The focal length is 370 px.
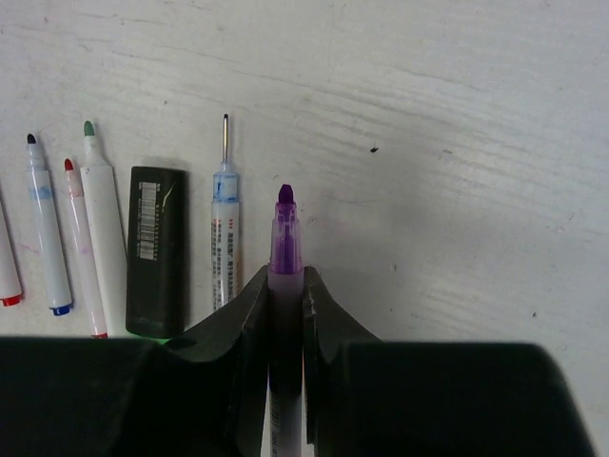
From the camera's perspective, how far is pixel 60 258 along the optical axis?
181 millimetres

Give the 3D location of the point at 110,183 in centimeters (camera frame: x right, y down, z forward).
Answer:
(-8.8, -2.3, 16.7)

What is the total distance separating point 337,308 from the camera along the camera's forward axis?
101 millimetres

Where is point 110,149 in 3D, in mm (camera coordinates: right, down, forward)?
(-87, -38, 167)

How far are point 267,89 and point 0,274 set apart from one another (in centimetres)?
16.5

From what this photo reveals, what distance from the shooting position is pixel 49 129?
173 millimetres

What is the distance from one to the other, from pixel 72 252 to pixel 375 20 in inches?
6.74

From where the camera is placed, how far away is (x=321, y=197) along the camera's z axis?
149 mm

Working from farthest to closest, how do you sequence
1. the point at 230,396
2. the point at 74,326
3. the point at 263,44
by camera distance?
the point at 74,326 > the point at 263,44 > the point at 230,396

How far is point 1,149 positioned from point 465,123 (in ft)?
0.70

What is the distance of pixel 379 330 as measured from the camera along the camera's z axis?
0.15 m

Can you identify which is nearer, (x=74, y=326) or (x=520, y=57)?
(x=520, y=57)

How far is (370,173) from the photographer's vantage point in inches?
5.63

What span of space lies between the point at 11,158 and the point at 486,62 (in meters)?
0.21

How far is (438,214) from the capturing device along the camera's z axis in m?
0.14

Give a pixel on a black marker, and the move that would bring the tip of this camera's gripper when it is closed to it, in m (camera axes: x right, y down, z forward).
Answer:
(157, 248), offset (-0.055, -0.010, 0.006)

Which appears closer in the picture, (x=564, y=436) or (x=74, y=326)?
(x=564, y=436)

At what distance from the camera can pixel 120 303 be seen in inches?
6.81

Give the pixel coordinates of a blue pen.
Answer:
[225, 232]
